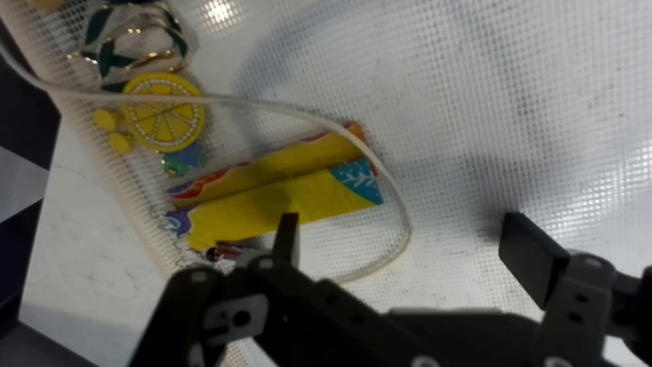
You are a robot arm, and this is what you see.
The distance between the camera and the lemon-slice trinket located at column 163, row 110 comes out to 6.6 in.
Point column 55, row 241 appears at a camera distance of 9.0 in.
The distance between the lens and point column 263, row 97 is 6.4 in.
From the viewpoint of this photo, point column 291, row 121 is 6.5 in away.
